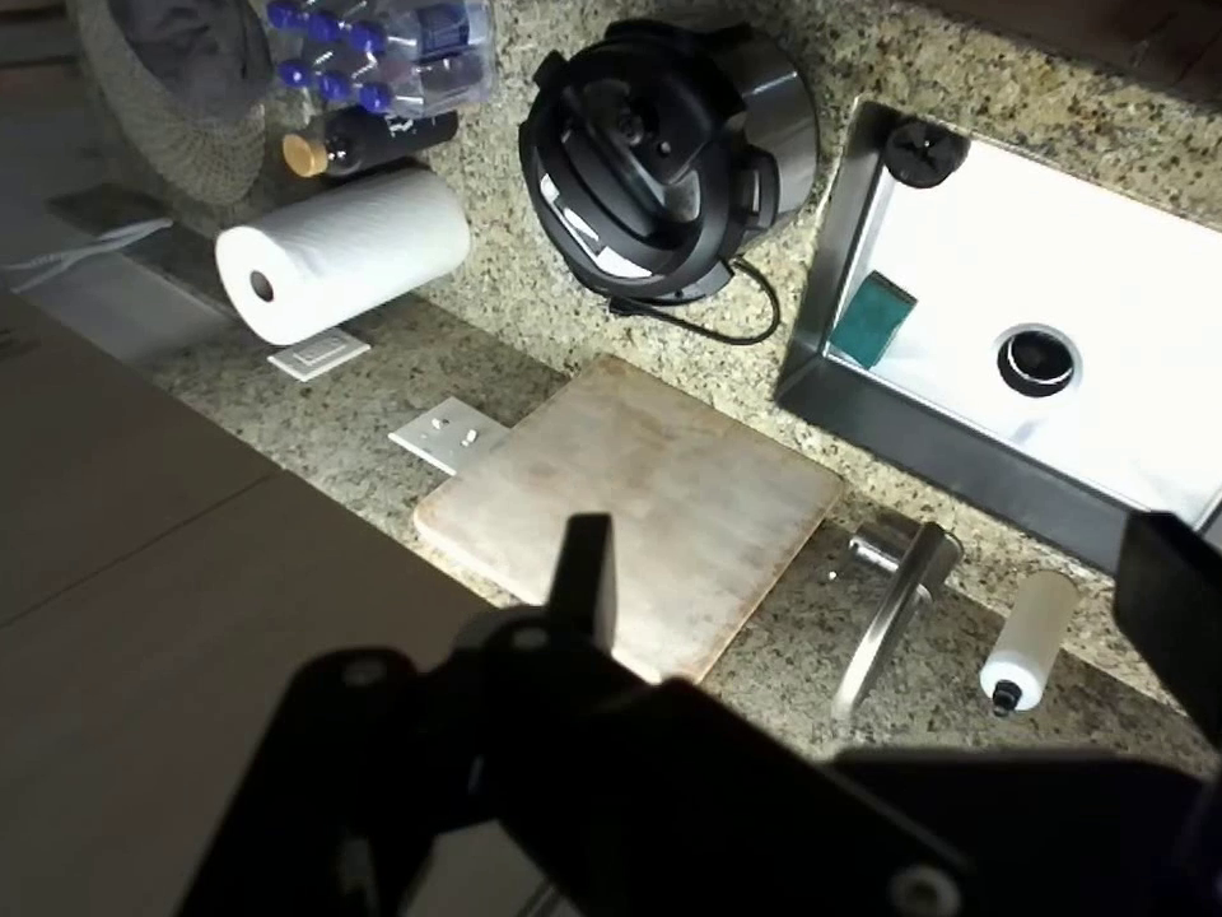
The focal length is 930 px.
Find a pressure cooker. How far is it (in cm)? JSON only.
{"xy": [643, 161], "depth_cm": 77.4}
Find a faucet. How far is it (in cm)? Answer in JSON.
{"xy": [895, 618], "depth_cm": 83.2}
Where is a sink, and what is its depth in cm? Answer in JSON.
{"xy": [933, 438], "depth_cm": 117.5}
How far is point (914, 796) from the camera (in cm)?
9.0
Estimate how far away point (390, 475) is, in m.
1.13
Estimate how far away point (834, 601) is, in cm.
110.3
